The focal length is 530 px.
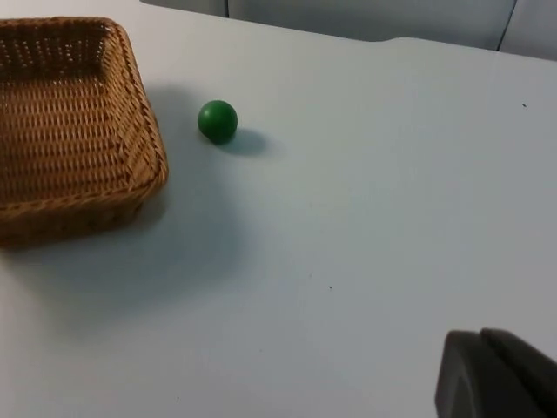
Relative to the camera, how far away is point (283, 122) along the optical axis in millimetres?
613

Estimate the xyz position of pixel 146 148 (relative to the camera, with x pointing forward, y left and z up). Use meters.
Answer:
(0.498, 0.122, 0.071)

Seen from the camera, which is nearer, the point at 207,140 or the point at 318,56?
the point at 207,140

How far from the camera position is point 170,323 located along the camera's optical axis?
43.5cm

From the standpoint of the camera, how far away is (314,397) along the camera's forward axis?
396 millimetres

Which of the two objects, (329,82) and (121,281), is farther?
(329,82)

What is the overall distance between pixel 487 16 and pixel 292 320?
1.854ft

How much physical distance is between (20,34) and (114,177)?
20.8 cm

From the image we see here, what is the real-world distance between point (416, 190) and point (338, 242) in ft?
0.363

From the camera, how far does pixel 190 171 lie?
21.85 inches

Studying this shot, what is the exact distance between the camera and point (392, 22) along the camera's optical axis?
794mm

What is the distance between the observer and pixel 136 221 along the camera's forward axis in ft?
1.665

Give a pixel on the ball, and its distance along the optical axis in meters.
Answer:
(216, 120), 0.561 meters

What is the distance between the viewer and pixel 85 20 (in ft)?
1.950

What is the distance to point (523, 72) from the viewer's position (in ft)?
2.261

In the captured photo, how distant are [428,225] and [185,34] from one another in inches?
17.27

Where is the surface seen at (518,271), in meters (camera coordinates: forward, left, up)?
(0.477, -0.215, -0.042)

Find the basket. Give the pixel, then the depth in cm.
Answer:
[70, 131], 57.6 cm

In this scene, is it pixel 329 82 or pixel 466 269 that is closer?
pixel 466 269
